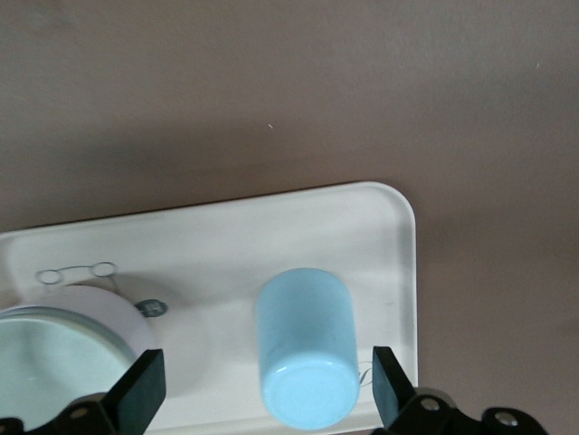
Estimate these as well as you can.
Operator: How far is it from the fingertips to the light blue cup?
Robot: 0.046m
